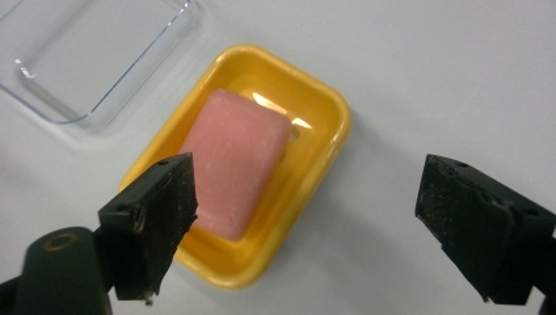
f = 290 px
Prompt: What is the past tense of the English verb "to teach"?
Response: Taught

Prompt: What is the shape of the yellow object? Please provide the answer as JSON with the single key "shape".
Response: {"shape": "rounded rectangle"}

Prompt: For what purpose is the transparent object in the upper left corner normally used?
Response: It is normally used to hold or store items.

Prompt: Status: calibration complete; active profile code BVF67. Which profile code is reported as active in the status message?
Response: BVF67

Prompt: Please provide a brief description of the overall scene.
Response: A yellow tray holding a pink block rests on a pale, plain surface. Part of a clear container is visible in the upper left corner. Two black gripper fingers extend into view from the lower left and the right.

Prompt: How do the soap bar at <232, 160> and the surface at <377, 267> compare, which is closer to the camera?
Response: the soap bar at <232, 160>

